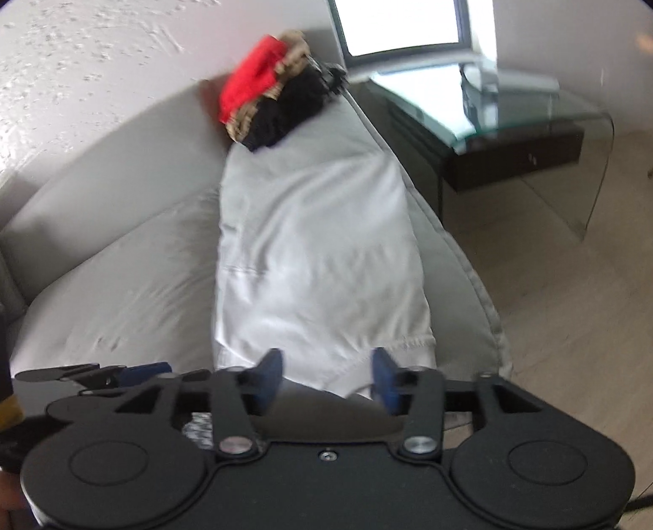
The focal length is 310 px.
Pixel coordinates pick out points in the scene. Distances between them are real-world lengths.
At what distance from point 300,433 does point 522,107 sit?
2.253 ft

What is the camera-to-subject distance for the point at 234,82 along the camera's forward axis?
562mm

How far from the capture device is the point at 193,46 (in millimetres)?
602

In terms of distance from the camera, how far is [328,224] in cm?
33.3

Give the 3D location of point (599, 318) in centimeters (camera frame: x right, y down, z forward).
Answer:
(68.2, 12.2, 55.6)

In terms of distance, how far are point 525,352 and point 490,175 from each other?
1.304ft

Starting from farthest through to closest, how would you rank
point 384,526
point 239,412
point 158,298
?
point 158,298
point 239,412
point 384,526

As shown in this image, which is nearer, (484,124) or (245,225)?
(245,225)

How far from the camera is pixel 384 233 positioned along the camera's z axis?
29.5 cm

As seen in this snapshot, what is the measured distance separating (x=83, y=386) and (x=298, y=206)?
0.296 metres

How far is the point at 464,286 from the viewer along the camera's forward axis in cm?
27.8

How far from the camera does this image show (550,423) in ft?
0.172

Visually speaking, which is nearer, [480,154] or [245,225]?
[245,225]

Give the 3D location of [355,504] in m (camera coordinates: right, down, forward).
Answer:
(0.005, 0.039, 0.040)

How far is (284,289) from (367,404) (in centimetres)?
13.8

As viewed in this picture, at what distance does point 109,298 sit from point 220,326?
0.356 metres

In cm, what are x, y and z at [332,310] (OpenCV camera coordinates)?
(0.5, 3.9, 27.1)

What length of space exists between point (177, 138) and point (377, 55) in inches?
25.29

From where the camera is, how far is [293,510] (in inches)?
1.53

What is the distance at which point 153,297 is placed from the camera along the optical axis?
18.63 inches

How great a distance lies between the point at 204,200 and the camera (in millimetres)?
643

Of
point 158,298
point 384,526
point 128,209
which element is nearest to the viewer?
point 384,526

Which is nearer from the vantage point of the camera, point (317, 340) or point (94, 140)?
point (317, 340)
